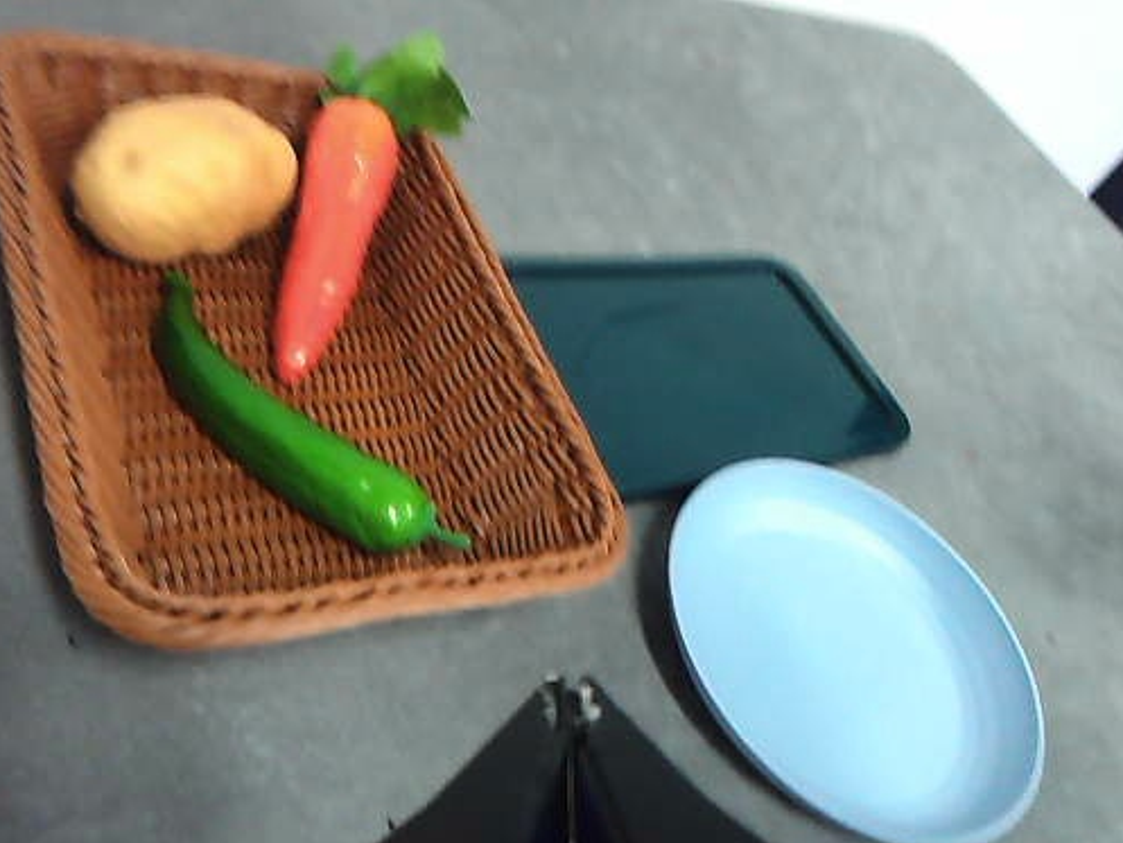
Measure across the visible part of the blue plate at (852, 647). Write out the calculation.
Actual size ≈ 20.1 cm
Edges: (690, 493), (1017, 821)
Size in pixels = √((1017 - 690)² + (821 - 493)²) = 463 px
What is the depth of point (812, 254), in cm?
71.3
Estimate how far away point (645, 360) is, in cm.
55.5
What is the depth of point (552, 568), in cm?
36.2
